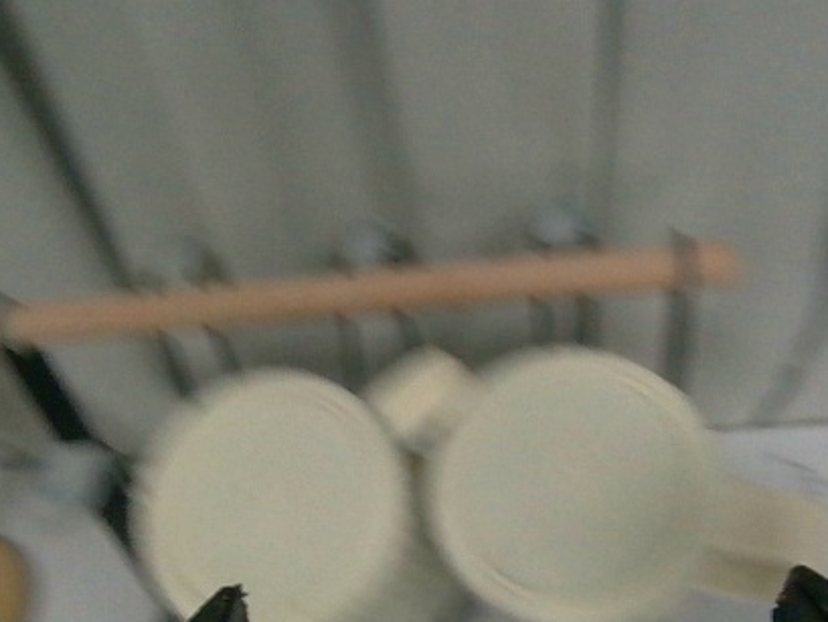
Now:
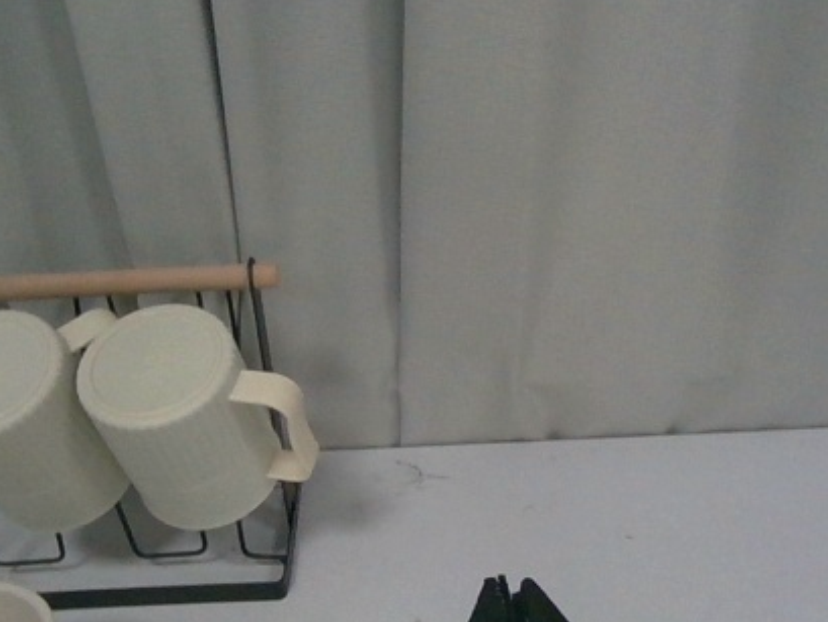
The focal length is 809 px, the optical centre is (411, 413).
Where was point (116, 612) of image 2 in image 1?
out of view
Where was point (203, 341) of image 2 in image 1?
[650, 438]
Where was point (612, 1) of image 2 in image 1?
out of view
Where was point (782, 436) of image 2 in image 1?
out of view
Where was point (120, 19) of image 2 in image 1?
out of view
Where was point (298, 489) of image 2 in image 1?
hidden
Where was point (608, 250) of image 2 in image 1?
out of view
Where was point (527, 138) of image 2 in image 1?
out of view
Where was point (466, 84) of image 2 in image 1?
out of view
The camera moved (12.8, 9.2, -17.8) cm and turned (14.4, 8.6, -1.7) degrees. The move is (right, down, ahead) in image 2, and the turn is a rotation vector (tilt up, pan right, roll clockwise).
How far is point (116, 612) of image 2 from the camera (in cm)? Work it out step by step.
In image 1: out of view, so can't triangulate
Depth ≈ 45.5 cm
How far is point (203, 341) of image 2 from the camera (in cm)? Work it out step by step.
In image 1: (650, 438)
Lens distortion: small
With the camera's turn undone = (650, 438) rotated by (-14.4, -8.6, 1.7) degrees = (525, 649)
Disparity in x = 525 - 203 = 322 px
Pixels from centre = 525 - 411 = 114 px
Depth = (focal length · move right - pixels from centre · move ahead) / disparity = (809 · 12.8 - 114 · (-17.8)) / 322 = (10355.2 - (-2029.2)) / 322 = 12384.4 / 322 = 38.5 cm
